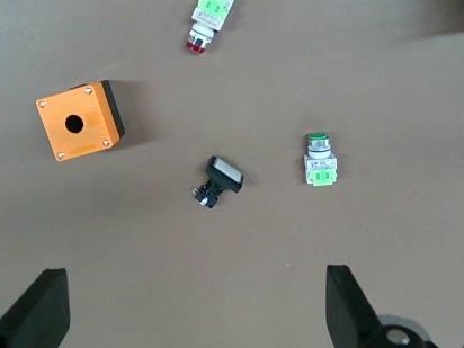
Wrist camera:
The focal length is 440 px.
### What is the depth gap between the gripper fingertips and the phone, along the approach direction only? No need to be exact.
The camera can't see the phone from here.

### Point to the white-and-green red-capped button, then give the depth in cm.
(210,16), 50 centimetres

